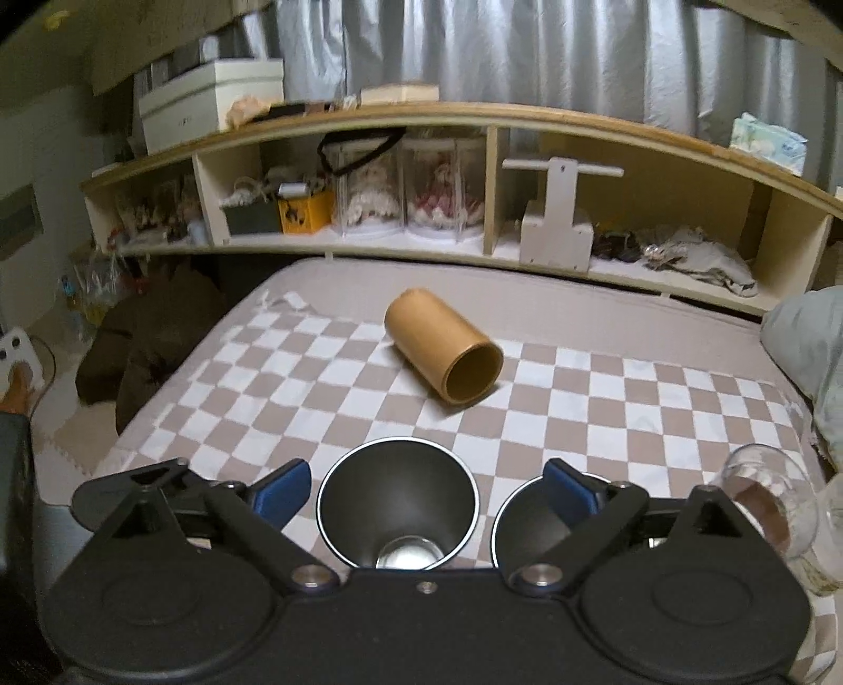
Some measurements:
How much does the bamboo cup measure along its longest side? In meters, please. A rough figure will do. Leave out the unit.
0.14
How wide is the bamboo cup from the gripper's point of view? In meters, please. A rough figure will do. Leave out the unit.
0.07
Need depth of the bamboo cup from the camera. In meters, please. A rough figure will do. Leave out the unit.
0.35
